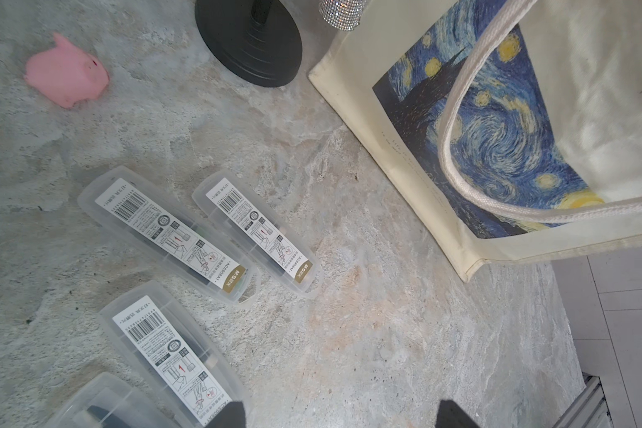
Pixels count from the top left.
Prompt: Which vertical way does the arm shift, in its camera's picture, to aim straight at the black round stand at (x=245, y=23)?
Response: Up

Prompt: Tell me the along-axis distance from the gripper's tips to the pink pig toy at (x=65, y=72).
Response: 16.4 centimeters

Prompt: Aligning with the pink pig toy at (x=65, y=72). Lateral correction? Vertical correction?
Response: Left 19.3 centimeters / up 10.6 centimeters

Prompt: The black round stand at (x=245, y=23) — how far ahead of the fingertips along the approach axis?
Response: 29.4 centimeters

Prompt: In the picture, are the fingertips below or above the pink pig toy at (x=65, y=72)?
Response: Below

